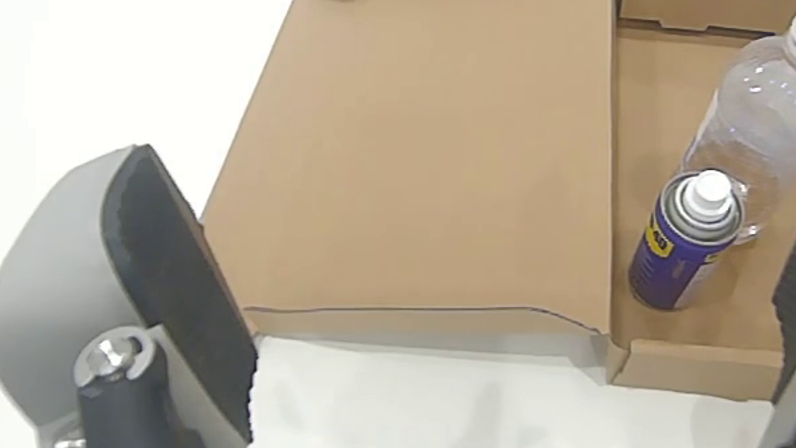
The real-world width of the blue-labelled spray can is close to 3.9 centimetres.
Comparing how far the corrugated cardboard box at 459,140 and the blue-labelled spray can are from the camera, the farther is the corrugated cardboard box.
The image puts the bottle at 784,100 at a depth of 31.4 centimetres.
